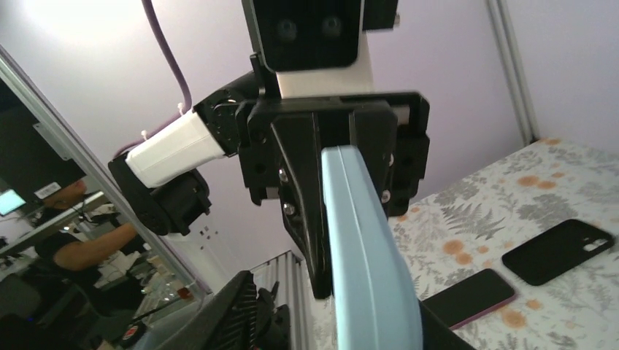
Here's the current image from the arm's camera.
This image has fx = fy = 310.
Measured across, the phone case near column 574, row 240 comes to 7.5 centimeters.
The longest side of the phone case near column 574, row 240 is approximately 15.4 centimeters.
